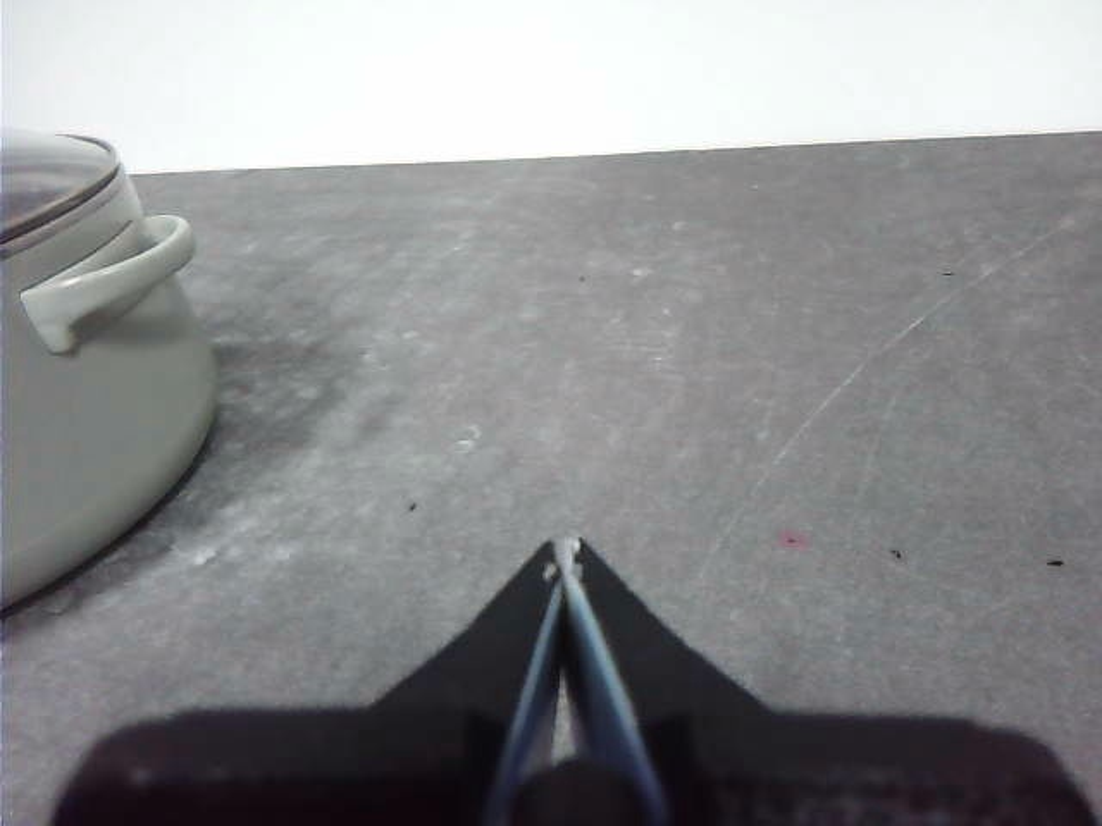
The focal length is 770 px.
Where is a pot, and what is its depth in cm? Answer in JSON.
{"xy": [86, 396], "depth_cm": 29.0}
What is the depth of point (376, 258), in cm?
59.0
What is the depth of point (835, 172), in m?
0.644
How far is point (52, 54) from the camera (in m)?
0.825
